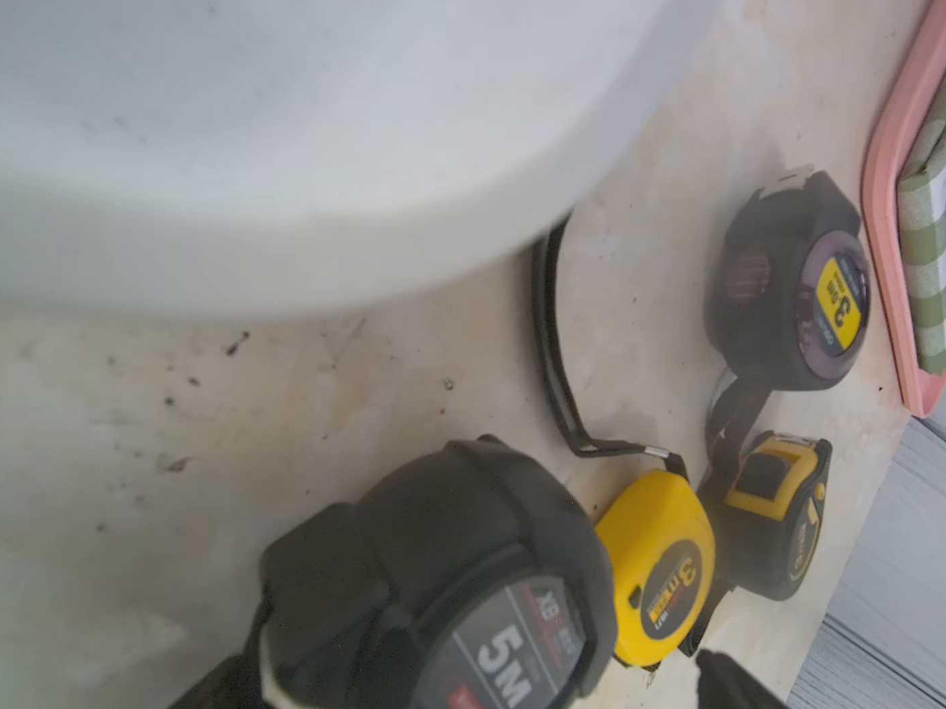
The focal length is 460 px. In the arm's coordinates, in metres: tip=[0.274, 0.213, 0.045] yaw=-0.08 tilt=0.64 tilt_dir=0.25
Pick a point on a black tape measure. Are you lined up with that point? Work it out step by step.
Black tape measure: pixel (459, 606)
Going straight down, the gripper lands at: (483, 664)
Gap right in the image ≈ -0.010 m
Gap up in the image ≈ 0.022 m
Image right, in the arm's axes = (cos(yaw), sin(yaw)) = (cos(-0.08), sin(-0.08)) = (0.997, -0.080)
Image up, in the arm's axes = (-sin(yaw), cos(yaw)) = (0.080, 0.997)
Move = gap right × image right + gap up × image up = -0.010 × (0.997, -0.080) + 0.022 × (0.080, 0.997) = (-0.008, 0.023) m
New position = tip + move = (0.274, 0.213) + (-0.008, 0.023) = (0.266, 0.236) m
Length of the move = √((-0.008)² + 0.023²) = 0.024 m
Lined up (within 0.02 m)? 0.024 ≥ 0.02, so no
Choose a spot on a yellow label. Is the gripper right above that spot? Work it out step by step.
Yellow label: pixel (840, 304)
Going straight down, the gripper lands at: (483, 664)
Gap right in the image ≈ 0.150 m
Gap up in the image ≈ 0.063 m
Image right, in the arm's axes = (cos(yaw), sin(yaw)) = (cos(-0.08), sin(-0.08)) = (0.997, -0.080)
Image up, in the arm's axes = (-sin(yaw), cos(yaw)) = (0.080, 0.997)
Move = gap right × image right + gap up × image up = 0.150 × (0.997, -0.080) + 0.063 × (0.080, 0.997) = (0.155, 0.051) m
New position = tip + move = (0.274, 0.213) + (0.155, 0.051) = (0.429, 0.264) m
Length of the move = √(0.155² + 0.051²) = 0.163 m
Lined up (within 0.02 m)? 0.163 ≥ 0.02, so no
